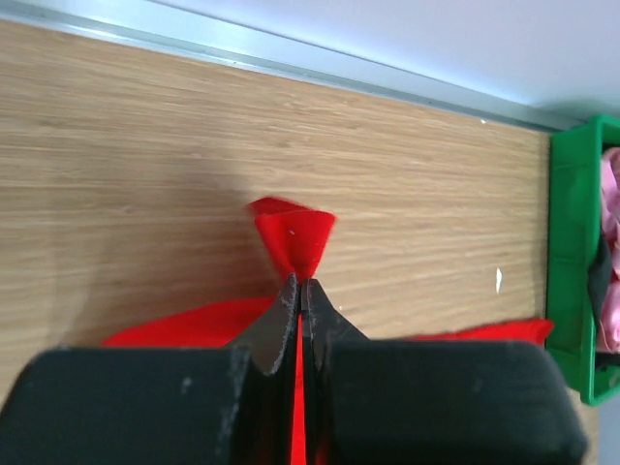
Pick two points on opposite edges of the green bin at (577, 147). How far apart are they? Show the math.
True size ≈ 34.9 cm
Edges: (583, 126), (583, 401)
Apparent size = 401 - 126 = 275 px
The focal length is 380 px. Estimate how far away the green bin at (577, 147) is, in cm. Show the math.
Depth = focal length · true size / apparent size = 380 · 34.9 / 275 = 48.2 cm
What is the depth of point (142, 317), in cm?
24.3
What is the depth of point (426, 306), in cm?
39.1
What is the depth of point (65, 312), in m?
0.220
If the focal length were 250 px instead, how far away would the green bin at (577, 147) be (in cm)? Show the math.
Depth = focal length · true size / apparent size = 250 · 34.9 / 275 = 31.7 cm
